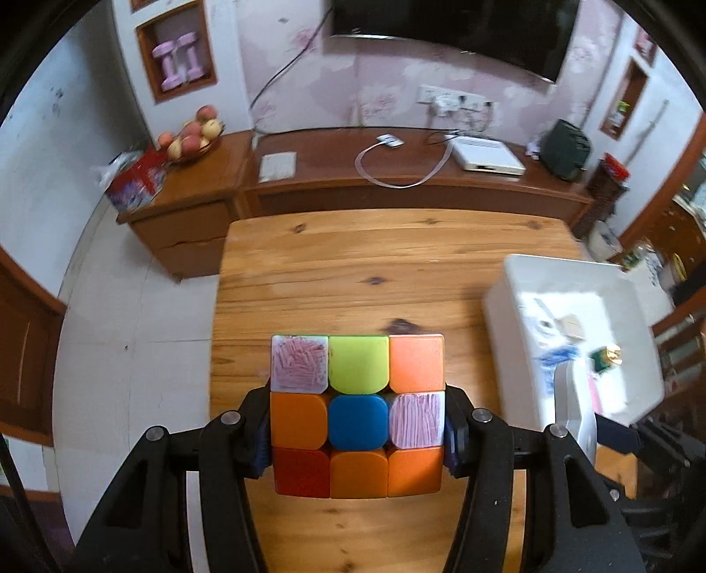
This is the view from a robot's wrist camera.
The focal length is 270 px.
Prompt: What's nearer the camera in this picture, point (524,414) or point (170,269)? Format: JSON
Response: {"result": "point (524,414)"}

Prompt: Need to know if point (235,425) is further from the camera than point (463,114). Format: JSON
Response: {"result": false}

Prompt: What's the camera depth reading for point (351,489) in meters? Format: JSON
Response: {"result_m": 0.071}

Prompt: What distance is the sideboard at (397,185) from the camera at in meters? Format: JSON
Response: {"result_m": 0.905}

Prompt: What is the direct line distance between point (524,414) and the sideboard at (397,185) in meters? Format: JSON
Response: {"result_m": 0.858}

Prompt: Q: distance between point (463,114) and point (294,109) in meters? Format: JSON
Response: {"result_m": 0.774}

